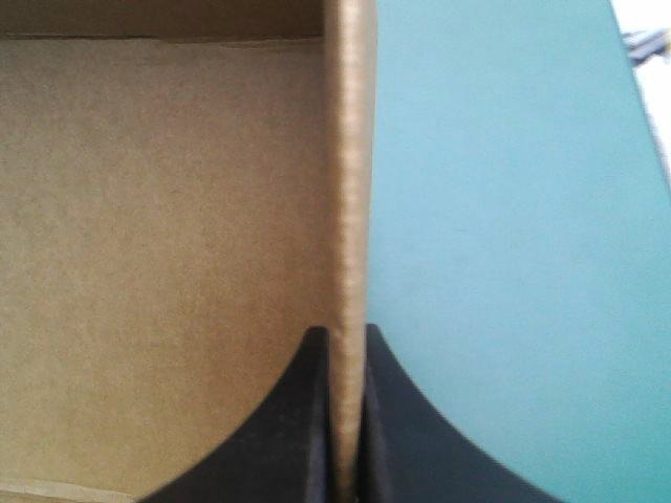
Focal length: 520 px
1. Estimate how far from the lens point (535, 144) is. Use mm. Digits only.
271
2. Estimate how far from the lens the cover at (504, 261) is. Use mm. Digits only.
267
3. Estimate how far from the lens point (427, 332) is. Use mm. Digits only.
270
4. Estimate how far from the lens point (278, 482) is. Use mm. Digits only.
63
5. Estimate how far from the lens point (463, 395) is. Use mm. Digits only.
262
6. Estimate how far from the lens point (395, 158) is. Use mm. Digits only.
289
